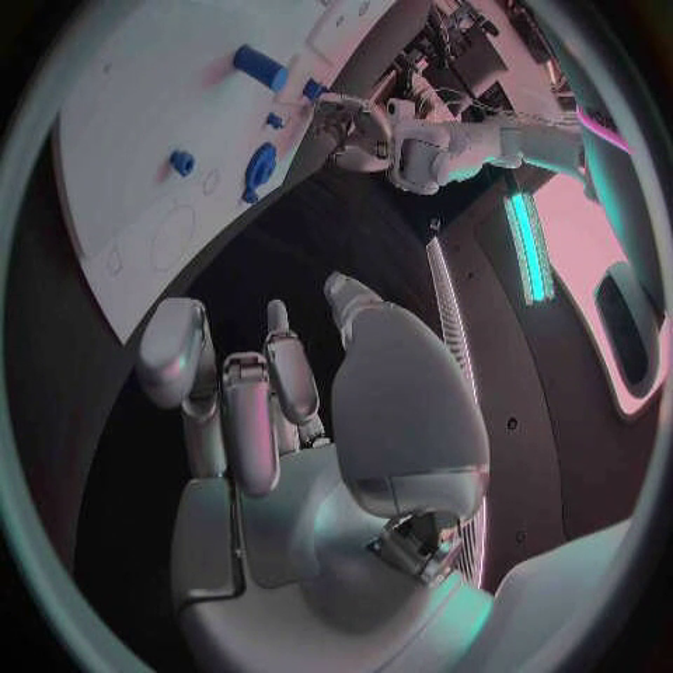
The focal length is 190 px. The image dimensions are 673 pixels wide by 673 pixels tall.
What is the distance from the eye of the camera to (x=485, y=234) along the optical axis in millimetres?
1700

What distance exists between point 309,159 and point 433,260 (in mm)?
2543

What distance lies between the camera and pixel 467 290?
174.4 centimetres

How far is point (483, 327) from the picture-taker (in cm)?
142.8

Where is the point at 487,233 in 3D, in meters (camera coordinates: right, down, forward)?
(1.860, -0.978, 1.685)

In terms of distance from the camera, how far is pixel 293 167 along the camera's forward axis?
38.3 centimetres

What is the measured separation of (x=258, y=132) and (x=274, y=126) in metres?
0.02

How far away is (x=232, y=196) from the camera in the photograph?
0.22 meters

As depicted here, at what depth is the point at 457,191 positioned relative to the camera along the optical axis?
2.15 metres

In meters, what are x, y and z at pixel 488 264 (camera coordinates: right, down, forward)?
(1.688, -0.614, 1.568)

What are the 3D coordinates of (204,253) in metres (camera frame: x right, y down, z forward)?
(-0.193, -0.101, 0.241)

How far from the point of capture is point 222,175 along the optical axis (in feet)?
0.55

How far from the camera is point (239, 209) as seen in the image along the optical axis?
261 millimetres

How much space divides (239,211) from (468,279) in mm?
2302

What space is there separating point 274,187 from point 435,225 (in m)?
2.94

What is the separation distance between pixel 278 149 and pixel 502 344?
180.4 cm

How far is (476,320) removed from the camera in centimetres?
152.6
